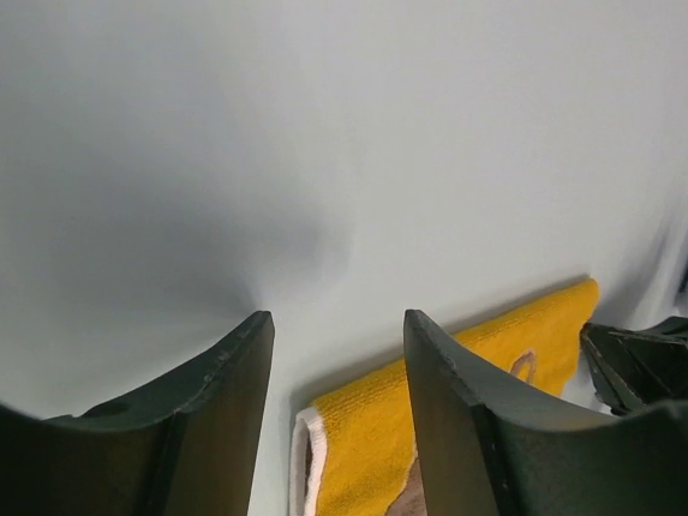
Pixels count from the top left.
How much farther from the camera is point column 521, row 311 than point column 352, row 124? Don't use digits. Eleven centimetres
How much farther from the camera is point column 431, row 133 than point column 192, row 457? Don't use digits. Ten centimetres
How much farther from the camera is point column 179, row 258 than point column 25, row 99? Don't use digits. Three centimetres
